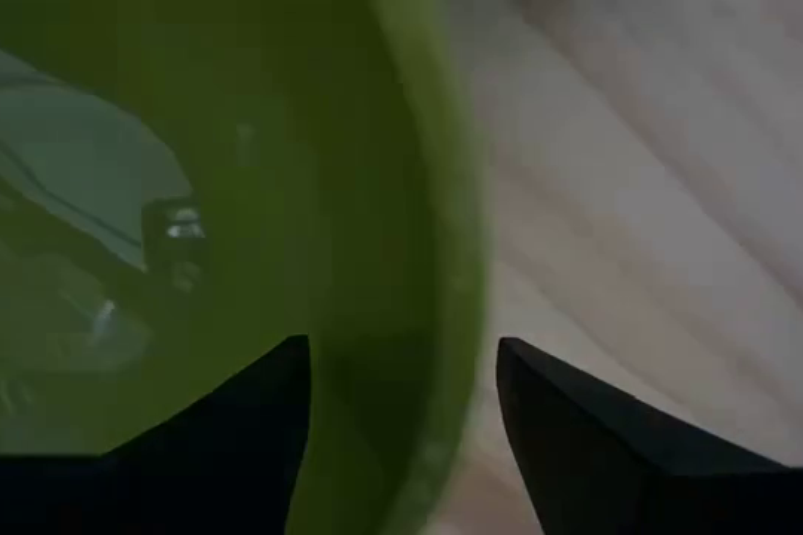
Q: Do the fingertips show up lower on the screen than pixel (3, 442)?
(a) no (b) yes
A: (a) no
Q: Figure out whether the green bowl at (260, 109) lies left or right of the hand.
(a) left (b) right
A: (a) left
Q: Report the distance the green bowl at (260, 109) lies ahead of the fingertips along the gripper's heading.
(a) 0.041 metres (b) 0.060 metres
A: (a) 0.041 metres
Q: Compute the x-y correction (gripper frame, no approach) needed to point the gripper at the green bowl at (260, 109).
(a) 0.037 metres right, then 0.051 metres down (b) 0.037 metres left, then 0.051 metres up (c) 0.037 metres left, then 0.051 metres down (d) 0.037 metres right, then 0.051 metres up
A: (b) 0.037 metres left, then 0.051 metres up
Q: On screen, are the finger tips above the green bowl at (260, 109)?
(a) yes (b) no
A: (b) no
